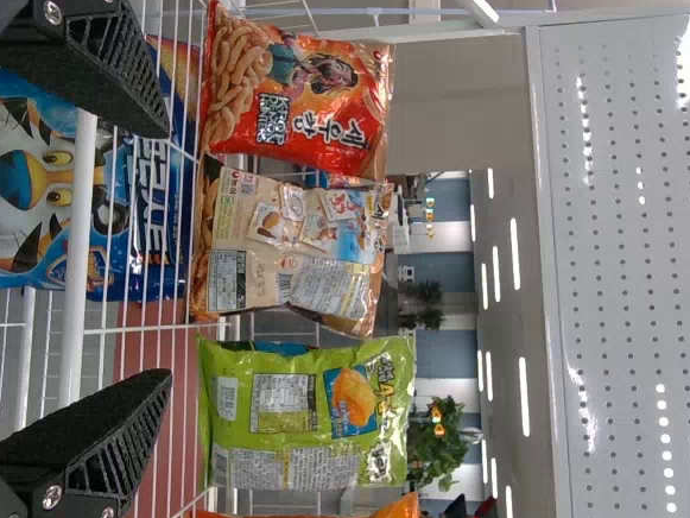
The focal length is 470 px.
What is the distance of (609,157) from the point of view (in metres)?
0.48

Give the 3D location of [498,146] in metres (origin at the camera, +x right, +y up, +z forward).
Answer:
(0.660, 0.485, 1.993)

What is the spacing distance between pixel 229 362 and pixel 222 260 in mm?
96

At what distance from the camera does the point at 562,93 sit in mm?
499

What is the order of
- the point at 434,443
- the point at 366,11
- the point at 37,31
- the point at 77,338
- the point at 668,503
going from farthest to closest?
the point at 434,443
the point at 366,11
the point at 668,503
the point at 77,338
the point at 37,31

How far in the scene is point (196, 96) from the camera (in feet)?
1.61

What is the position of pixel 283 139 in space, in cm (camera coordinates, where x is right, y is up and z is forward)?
(-6.4, 12.4, 48.4)

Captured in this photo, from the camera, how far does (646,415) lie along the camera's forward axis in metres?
0.44

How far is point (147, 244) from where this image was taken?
1.542ft

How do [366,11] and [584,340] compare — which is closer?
[584,340]

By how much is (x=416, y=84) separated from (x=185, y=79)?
1.33 m

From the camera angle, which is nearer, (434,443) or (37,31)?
(37,31)

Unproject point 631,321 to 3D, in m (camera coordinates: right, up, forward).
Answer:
(0.283, -0.062, 0.454)

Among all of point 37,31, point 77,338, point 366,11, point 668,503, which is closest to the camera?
point 37,31

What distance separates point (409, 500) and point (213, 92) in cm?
45.6

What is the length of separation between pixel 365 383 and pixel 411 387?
0.202ft

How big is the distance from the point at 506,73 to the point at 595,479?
148.8 cm

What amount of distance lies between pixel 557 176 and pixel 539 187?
21mm

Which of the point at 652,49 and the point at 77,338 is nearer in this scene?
the point at 77,338

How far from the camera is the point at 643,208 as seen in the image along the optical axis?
466mm

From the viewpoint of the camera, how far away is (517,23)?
20.45 inches

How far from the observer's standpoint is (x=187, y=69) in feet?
1.58

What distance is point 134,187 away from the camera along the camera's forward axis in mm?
458
